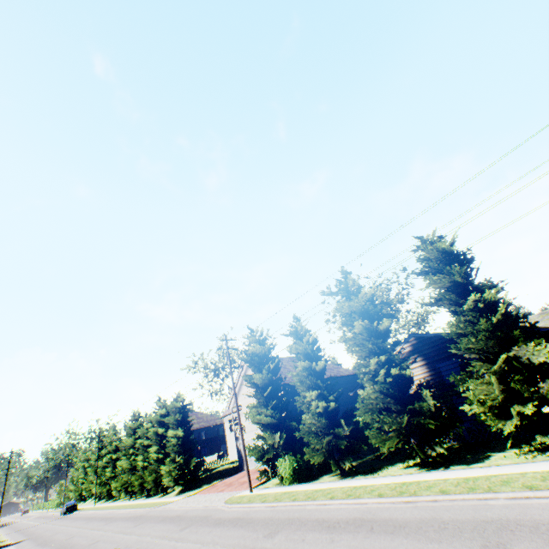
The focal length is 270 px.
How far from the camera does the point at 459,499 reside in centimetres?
910

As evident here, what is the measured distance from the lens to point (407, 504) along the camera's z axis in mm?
9914

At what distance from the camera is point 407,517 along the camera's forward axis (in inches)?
350

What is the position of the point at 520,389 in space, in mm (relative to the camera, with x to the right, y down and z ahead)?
(9492, 4423, 10602)

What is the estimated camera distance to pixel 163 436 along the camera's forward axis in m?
36.9

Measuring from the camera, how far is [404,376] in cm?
1505

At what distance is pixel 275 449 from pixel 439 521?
1462cm

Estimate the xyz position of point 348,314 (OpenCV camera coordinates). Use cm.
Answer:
(488, 262, 1806)

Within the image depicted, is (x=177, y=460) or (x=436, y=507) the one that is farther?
(x=177, y=460)

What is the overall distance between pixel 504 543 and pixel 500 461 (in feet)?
24.0

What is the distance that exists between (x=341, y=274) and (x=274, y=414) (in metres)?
12.4

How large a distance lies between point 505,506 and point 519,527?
1483mm

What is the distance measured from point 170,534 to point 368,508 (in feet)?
37.7

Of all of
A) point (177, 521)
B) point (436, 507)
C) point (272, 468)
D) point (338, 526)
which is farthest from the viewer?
point (272, 468)

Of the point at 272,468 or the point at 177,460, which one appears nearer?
the point at 272,468

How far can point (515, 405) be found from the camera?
11.0 meters

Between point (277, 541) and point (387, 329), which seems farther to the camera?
point (387, 329)

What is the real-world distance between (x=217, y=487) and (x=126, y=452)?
2448 cm

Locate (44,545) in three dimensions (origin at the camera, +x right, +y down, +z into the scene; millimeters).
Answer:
(-19325, 22707, 23031)

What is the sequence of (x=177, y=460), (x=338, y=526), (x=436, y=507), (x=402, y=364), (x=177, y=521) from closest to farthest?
(x=436, y=507), (x=338, y=526), (x=402, y=364), (x=177, y=521), (x=177, y=460)

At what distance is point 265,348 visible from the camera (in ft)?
80.7

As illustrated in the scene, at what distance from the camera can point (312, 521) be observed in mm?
10867

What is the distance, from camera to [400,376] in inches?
591
